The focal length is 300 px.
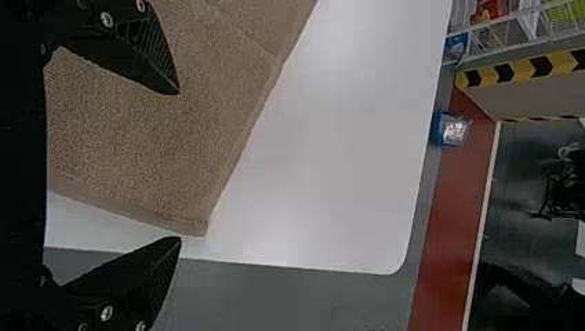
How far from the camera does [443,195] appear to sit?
2.173m

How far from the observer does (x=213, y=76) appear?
0.889 feet

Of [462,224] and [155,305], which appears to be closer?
[155,305]

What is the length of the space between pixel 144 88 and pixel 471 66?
238.9 cm

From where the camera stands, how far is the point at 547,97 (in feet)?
6.747

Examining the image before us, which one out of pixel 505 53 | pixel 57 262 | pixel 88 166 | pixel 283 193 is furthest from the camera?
pixel 505 53

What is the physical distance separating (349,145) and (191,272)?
96.1 centimetres

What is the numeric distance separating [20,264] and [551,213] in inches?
195.67

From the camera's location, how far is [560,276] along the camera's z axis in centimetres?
417.7

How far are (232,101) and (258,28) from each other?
0.080 meters

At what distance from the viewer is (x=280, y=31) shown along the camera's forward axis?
311 millimetres

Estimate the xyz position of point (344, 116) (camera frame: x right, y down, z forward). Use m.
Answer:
(0.059, -0.059, 0.373)

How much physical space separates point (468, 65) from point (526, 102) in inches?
21.40

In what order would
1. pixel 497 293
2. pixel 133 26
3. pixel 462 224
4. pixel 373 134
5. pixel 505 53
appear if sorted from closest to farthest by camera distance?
1. pixel 133 26
2. pixel 373 134
3. pixel 505 53
4. pixel 462 224
5. pixel 497 293

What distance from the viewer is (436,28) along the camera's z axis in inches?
19.44

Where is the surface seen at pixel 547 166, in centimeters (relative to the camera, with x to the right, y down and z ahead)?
(307.2, 2.4, 364.5)

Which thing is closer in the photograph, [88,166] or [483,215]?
[88,166]

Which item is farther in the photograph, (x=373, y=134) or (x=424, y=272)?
(x=424, y=272)

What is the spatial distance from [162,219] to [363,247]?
26.6cm

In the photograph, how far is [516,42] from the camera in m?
1.807

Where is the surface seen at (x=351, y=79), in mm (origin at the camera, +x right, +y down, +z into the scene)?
(68, -107, 377)

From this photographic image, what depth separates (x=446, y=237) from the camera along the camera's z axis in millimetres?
2222

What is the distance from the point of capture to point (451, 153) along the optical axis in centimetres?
222.8
